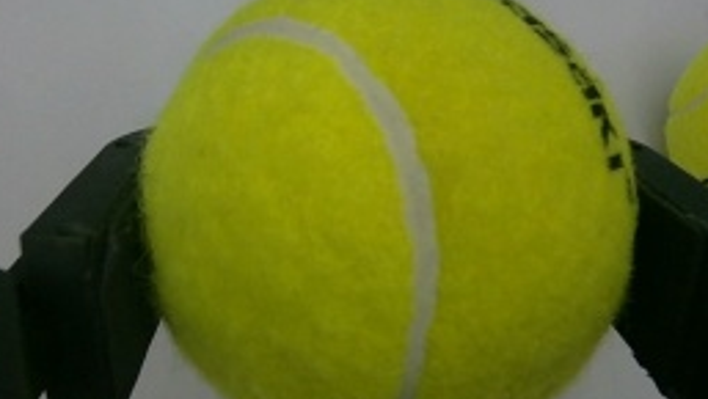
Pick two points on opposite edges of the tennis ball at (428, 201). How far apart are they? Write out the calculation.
Actual span ≈ 5.8 cm
Endpoints: (152, 250), (630, 167)
Span in the image = √((630 - 152)² + (250 - 167)²) = 485 px
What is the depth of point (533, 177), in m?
0.062
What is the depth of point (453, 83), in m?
0.062
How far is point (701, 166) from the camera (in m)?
0.163
